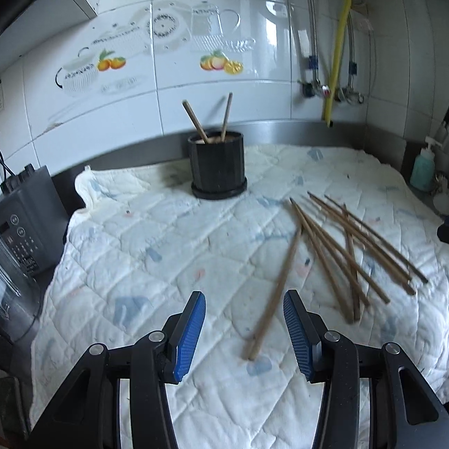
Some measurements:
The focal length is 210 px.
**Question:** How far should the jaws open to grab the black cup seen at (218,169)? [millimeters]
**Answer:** 112 millimeters

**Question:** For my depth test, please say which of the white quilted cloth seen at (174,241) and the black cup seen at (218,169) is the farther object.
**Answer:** That's the black cup.

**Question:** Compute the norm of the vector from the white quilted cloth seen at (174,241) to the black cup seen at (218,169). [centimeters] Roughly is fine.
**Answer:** They're about 17 centimeters apart.

